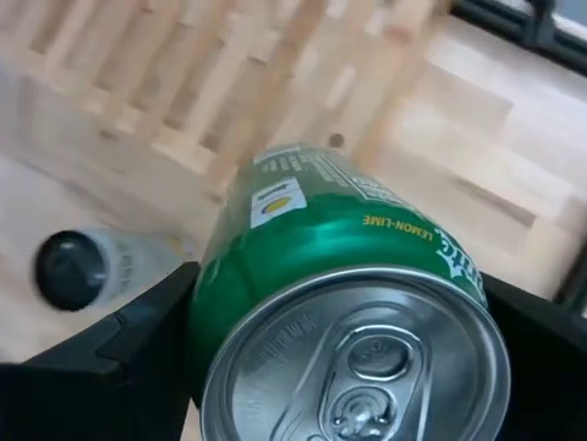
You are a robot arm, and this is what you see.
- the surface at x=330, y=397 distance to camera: 2.7in.
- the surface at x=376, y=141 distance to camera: 15.6in.
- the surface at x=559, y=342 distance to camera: 2.6in.
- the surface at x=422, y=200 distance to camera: 15.3in.
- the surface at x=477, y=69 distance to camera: 15.1in.
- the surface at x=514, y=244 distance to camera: 14.7in.
